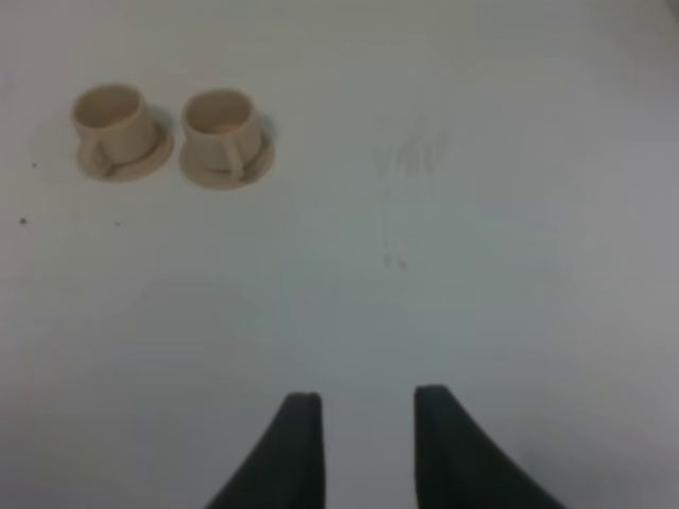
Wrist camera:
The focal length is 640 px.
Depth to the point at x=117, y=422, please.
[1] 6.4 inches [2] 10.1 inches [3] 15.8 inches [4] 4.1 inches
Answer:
4
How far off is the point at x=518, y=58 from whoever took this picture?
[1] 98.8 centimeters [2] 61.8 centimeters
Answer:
2
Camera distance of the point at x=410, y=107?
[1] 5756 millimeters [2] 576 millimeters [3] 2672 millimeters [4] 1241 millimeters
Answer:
2
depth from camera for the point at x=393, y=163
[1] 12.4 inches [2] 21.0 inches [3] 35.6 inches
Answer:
2
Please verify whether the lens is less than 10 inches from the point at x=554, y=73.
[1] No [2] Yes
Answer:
1
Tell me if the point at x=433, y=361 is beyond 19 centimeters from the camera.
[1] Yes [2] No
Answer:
1
